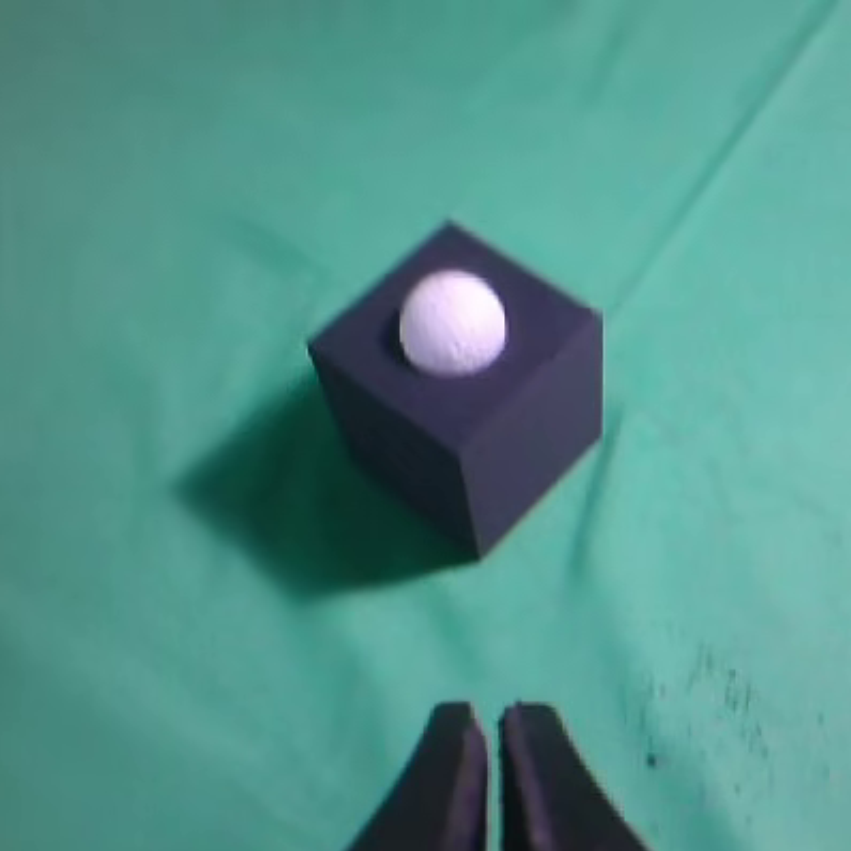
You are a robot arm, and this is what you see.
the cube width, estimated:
11 cm
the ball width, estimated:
4 cm
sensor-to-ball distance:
38 cm
